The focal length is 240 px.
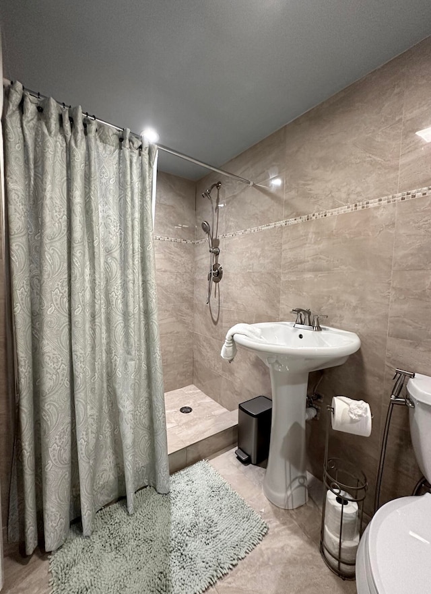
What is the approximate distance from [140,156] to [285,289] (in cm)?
116

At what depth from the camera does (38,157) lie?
1.03 m

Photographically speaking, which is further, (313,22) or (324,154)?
(324,154)

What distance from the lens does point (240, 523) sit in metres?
1.18

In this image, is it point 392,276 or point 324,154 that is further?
point 324,154

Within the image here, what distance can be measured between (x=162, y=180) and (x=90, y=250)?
1477mm

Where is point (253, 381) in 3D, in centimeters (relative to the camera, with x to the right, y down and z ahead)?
(30, 66, 188)

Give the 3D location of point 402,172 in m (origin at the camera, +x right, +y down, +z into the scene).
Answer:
(0.84, -0.56, 1.09)

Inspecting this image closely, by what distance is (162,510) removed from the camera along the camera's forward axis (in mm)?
1245

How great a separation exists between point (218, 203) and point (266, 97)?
2.99 ft

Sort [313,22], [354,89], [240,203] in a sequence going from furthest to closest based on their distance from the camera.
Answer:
[240,203]
[354,89]
[313,22]

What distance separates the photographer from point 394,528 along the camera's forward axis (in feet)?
2.26

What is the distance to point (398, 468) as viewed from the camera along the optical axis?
1121mm

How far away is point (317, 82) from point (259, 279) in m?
1.14

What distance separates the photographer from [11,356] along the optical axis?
3.37ft

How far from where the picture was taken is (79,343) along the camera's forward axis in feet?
3.46

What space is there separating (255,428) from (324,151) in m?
1.73

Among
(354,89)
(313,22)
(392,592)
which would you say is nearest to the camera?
(392,592)

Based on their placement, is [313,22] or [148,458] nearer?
[313,22]

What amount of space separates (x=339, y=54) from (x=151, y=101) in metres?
0.98

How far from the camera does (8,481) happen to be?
1010mm

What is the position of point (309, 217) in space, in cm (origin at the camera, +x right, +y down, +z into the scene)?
(57, -48, 146)

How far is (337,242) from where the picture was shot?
1.33 metres
